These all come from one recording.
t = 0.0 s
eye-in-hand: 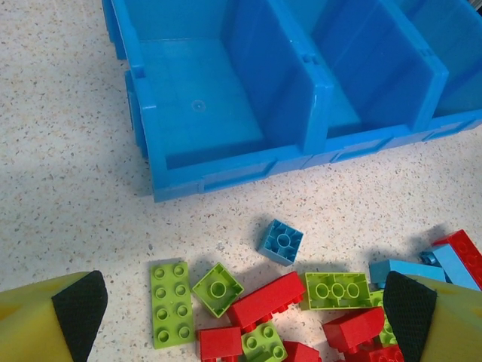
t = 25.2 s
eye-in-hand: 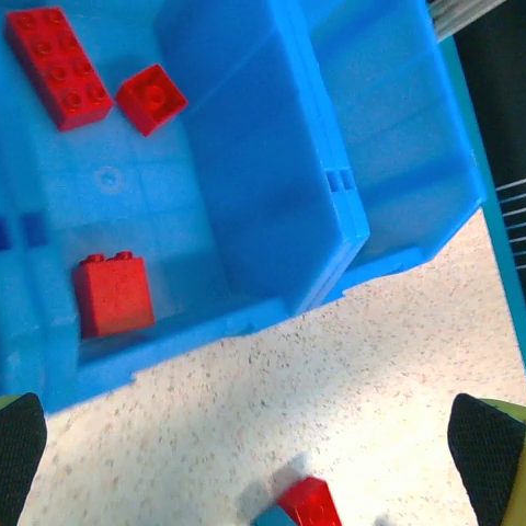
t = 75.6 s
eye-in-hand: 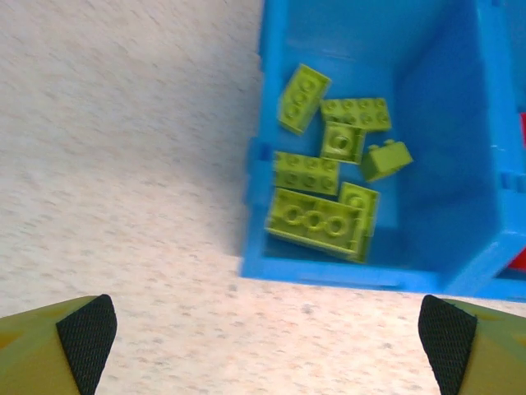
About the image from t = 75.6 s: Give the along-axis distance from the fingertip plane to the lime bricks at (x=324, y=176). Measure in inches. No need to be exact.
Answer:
That'd be 7 inches.
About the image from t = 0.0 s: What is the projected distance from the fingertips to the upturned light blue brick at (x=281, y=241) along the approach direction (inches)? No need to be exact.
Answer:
About 6 inches.
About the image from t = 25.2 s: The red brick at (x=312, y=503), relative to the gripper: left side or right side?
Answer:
I'm going with right.
